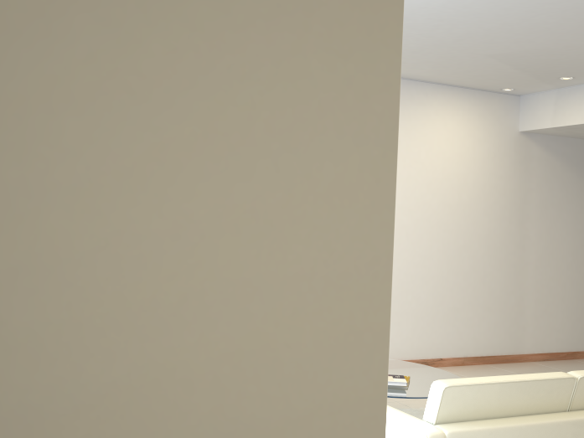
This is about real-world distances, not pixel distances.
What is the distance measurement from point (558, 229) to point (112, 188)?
29.6ft

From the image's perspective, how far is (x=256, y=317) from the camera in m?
1.00

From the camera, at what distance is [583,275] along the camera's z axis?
9.43 meters

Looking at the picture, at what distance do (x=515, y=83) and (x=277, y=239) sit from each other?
7740 millimetres

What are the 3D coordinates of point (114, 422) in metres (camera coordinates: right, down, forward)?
(-0.22, 0.25, 0.91)

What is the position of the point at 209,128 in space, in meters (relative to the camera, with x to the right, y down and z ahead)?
(-0.11, -0.12, 0.96)

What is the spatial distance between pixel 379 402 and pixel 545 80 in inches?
298

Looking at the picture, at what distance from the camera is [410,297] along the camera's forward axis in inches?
324

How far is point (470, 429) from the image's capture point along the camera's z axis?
3136 mm

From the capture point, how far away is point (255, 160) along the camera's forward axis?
0.99 meters

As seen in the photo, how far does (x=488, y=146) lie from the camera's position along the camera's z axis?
28.5ft

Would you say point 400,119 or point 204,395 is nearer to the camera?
point 204,395

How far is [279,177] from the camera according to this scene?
3.30 ft

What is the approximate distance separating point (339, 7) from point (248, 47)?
0.16 metres

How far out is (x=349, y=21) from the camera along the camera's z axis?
3.45ft

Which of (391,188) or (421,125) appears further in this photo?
(421,125)

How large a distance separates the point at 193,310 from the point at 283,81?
33 centimetres

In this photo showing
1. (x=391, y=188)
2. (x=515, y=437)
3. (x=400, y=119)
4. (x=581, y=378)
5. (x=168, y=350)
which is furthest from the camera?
(x=400, y=119)

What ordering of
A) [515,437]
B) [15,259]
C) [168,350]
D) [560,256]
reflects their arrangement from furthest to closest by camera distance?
1. [560,256]
2. [515,437]
3. [168,350]
4. [15,259]

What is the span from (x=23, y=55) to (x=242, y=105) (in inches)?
11.0

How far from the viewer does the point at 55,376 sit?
2.88ft

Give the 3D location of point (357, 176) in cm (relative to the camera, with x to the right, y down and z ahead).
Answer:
(9, -6, 106)

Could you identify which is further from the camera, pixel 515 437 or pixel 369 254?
pixel 515 437
